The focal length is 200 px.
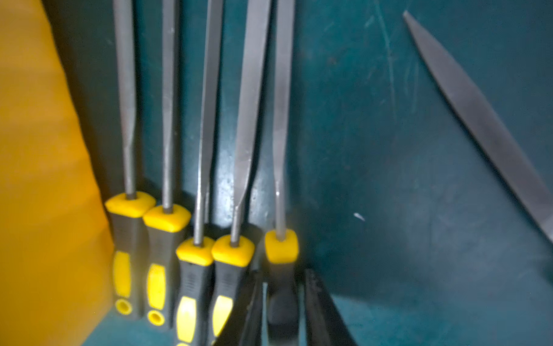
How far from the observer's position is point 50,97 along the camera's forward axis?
0.243ft

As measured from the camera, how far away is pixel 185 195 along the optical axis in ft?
0.301

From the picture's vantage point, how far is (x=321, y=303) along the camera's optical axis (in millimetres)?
70

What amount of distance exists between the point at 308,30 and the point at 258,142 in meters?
0.040

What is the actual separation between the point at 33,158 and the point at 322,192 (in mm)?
104

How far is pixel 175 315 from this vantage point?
9.1 centimetres

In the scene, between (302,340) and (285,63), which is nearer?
(285,63)

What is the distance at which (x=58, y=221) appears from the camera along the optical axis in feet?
0.242

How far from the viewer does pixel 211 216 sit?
0.093 meters

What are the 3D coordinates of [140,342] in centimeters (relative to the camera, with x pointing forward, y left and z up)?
(12.8, 8.6, -10.0)

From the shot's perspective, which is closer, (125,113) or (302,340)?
(125,113)

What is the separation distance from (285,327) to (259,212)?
0.043m

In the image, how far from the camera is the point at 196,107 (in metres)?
0.080

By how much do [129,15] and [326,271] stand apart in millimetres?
123

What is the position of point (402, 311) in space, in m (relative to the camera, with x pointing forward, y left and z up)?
(0.097, -0.058, -0.060)

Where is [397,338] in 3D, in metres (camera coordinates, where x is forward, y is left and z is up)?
(0.102, -0.059, -0.075)

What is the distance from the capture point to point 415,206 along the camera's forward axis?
0.082 m

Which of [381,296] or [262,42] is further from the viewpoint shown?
[381,296]

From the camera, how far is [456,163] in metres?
0.076

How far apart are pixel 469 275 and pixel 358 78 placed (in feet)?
0.293
